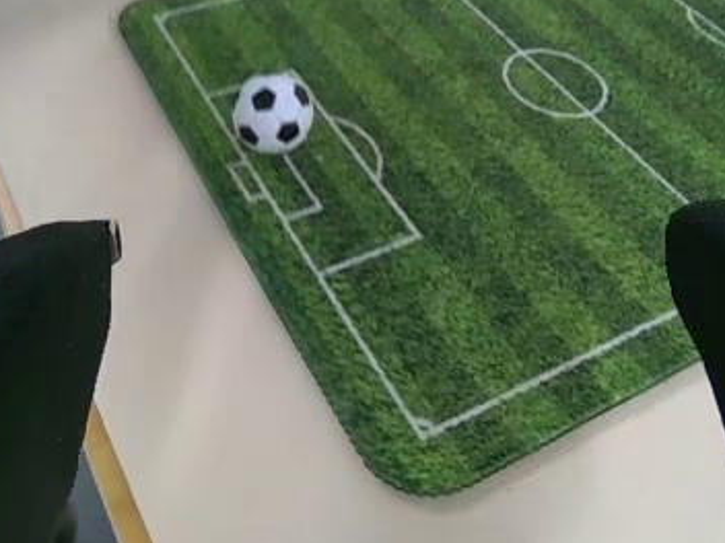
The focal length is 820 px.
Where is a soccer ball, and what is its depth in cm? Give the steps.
Pixel: (272, 114)
Opposite edges: (233, 114), (312, 114)
Size in the image = 312 - 233 = 79 px
Real size ≈ 2.2 cm
Distance from the camera = focal length * real size / size in the image = 820 * 2.2 / 79 = 22.8 cm
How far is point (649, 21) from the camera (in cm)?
29.7
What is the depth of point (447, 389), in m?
0.183
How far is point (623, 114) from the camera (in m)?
0.258
